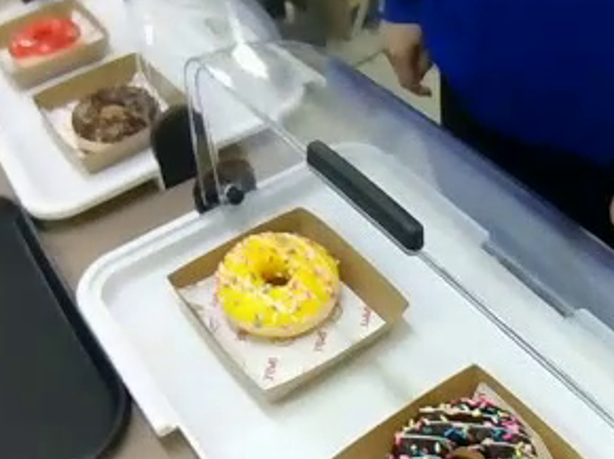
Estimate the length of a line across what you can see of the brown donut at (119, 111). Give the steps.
Real size ≈ 9.3 cm
Opposite edges: (75, 133), (151, 95)
Size in pixels = sqrt((151 - 75)^2 + (133 - 95)^2) = 85 px
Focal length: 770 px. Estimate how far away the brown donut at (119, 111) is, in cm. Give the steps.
Distance from the camera = focal length * real size / size in pixels = 770 * 9.3 / 85 = 84.2 cm
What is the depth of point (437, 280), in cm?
60.9
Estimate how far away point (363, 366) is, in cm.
56.2
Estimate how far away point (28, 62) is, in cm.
88.3
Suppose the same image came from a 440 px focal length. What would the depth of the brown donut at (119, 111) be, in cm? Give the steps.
Distance from the camera = focal length * real size / size in pixels = 440 * 9.3 / 85 = 48.1 cm
